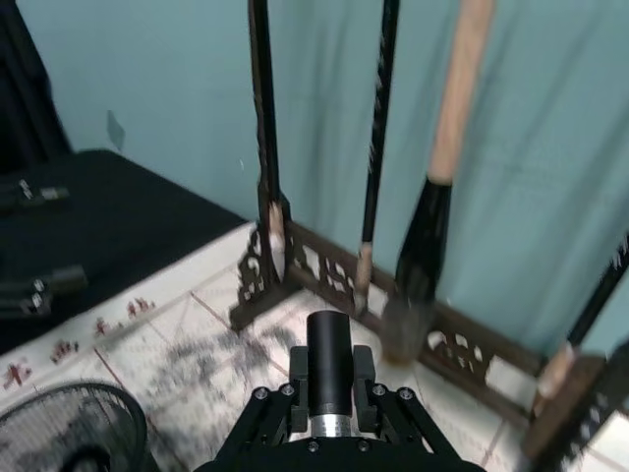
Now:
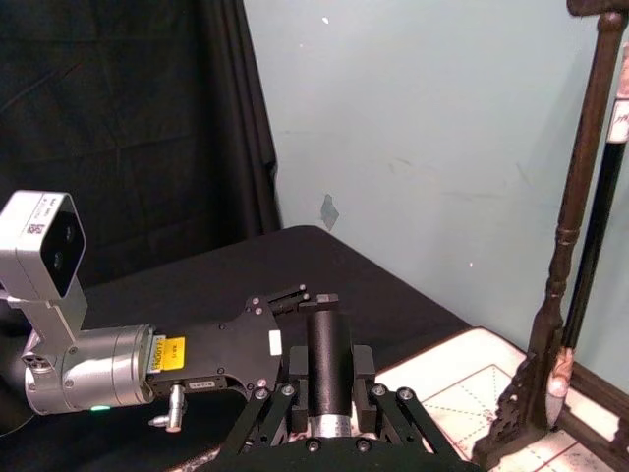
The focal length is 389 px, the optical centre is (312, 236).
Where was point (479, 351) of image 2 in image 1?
hidden
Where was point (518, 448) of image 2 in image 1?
[269, 307]
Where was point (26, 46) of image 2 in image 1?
out of view
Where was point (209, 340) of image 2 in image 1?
out of view
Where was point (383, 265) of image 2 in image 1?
[174, 179]
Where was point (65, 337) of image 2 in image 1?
out of view
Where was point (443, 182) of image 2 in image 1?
[206, 82]
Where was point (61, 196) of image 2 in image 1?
out of view
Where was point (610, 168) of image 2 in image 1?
[261, 25]
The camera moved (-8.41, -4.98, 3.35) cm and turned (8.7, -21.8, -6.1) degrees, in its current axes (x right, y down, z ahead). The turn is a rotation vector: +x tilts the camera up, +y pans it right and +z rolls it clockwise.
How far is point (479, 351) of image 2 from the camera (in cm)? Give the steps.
Same point in image 1: hidden, so can't triangulate
Estimated depth ≈ 43.1 cm
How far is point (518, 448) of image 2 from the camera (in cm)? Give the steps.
Same point in image 1: (269, 307)
Lens distortion: small
With the camera's turn undone = (269, 307) rotated by (-8.7, 21.8, 6.1) degrees = (410, 377)
Disparity in x = 410 - 518 = -108 px
Pixels from centre = 410 - 312 = 98 px
Depth = (focal length · move right - pixels from centre · move ahead) / disparity = (389 · (-8.41) - 98 · 3.35) / (-108) = (-3271.49 - 328.3) / (-108) = -3599.79 / (-108) = 33.3 cm
